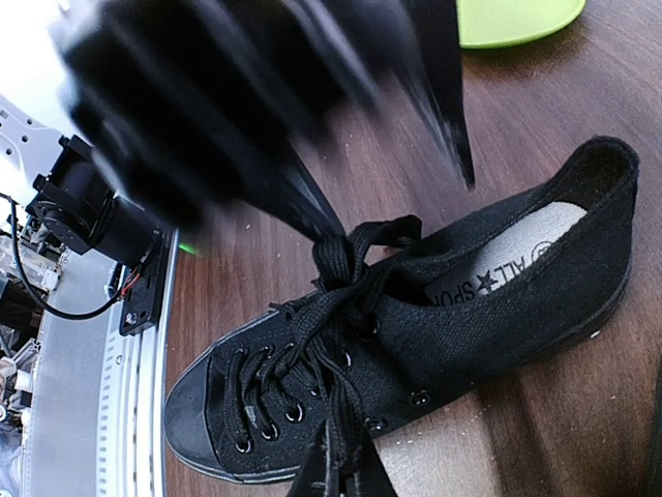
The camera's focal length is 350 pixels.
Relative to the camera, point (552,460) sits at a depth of 10.4 centimeters.
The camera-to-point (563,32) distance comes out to 19.3 centimeters.
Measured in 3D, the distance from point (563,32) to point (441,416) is 27.4 centimeters.
